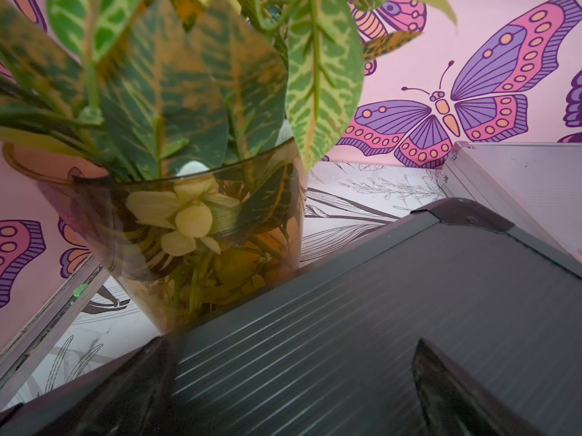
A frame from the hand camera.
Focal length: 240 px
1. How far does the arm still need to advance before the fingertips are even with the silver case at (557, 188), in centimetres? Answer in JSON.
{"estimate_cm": 19}
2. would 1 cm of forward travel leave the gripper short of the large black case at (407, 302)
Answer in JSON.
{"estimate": true}
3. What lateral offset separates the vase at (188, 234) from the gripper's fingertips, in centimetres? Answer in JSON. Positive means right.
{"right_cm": -5}
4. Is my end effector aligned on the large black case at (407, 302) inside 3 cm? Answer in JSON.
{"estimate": false}
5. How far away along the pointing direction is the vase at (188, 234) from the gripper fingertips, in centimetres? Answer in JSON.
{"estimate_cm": 4}
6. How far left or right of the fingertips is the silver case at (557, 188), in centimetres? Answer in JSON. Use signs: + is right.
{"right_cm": 29}
